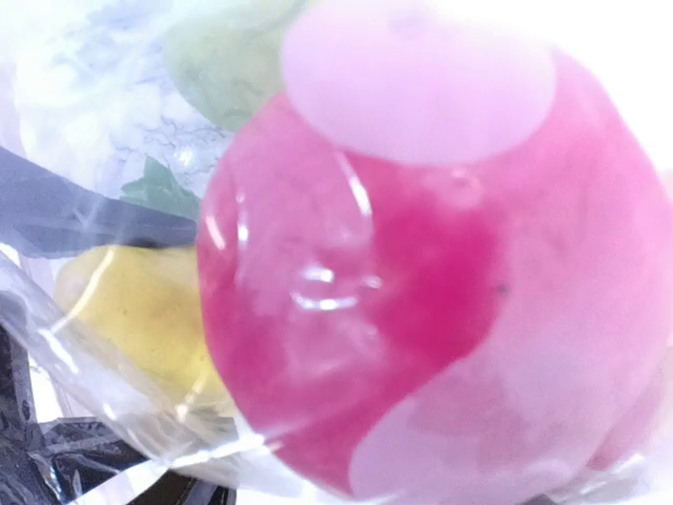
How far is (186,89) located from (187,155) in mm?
38

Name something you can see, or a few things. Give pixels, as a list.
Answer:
- apple (421, 274)

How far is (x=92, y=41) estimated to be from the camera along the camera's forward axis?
0.611 ft

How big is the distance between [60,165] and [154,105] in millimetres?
81

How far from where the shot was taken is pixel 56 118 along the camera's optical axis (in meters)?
0.188

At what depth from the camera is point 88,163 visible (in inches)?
7.05

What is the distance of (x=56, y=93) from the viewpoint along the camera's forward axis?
0.190 m

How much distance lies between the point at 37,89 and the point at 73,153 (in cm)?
8.8

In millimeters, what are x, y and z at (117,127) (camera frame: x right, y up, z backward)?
(-121, 70, -176)

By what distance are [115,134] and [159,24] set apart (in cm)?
7.3

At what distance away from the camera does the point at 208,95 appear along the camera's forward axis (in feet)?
0.546

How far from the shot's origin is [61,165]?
184mm

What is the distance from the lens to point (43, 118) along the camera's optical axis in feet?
0.627

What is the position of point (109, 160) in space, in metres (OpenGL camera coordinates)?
(-0.124, 0.051, -0.176)

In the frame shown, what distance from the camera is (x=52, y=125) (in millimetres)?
188
